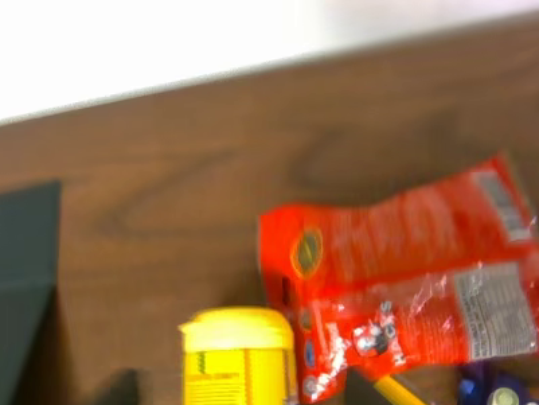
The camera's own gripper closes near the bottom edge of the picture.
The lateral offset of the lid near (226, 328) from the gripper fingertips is 5 mm to the left.
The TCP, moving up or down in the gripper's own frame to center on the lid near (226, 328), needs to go 53 mm down.
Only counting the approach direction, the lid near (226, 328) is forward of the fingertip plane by 100 mm.
